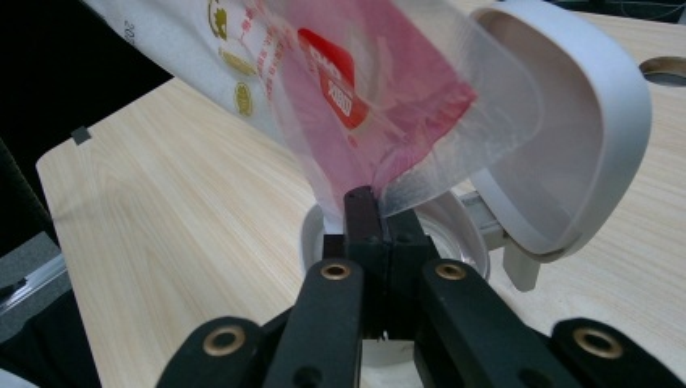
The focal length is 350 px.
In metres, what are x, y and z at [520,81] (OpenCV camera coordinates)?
(0.044, -0.028, 0.086)

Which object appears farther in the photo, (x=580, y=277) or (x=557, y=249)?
(x=580, y=277)

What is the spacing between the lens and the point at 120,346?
264mm

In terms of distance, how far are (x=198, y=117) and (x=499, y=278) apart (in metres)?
0.401

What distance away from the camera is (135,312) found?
0.921 ft

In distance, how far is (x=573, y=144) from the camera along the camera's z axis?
93 millimetres

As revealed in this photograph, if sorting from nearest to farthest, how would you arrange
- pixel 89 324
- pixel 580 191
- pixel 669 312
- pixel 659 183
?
1. pixel 580 191
2. pixel 669 312
3. pixel 659 183
4. pixel 89 324

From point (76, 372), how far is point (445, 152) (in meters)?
0.417

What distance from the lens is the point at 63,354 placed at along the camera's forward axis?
349 mm

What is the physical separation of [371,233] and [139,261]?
0.303 metres

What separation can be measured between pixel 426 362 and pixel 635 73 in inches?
3.08

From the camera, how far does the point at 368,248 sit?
80 millimetres

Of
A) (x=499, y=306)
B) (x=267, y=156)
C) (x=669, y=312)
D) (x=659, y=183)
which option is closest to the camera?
(x=499, y=306)

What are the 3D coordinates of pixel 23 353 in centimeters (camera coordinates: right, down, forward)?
(-32.1, 16.1, 35.2)

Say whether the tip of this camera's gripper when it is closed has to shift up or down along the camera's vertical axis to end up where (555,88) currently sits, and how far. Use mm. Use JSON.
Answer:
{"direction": "up", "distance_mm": 35}

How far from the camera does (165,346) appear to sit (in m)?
0.255

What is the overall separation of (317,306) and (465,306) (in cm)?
2.6

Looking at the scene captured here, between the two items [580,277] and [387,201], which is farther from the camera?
[580,277]

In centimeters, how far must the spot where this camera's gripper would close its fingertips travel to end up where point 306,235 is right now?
5.8

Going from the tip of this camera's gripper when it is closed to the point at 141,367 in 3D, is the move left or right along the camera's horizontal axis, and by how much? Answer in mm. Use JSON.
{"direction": "left", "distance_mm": 152}

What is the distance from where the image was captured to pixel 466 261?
15.1 centimetres

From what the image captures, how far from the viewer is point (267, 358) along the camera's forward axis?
6.0cm

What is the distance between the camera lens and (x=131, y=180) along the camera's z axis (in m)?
0.400

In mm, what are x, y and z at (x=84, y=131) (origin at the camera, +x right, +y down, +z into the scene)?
(-371, -89, 502)

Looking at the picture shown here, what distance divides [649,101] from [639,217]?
8.36 inches

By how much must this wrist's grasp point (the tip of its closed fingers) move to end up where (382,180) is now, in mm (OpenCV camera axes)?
(4, -11, 3)

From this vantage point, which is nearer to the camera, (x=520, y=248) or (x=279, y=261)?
(x=520, y=248)
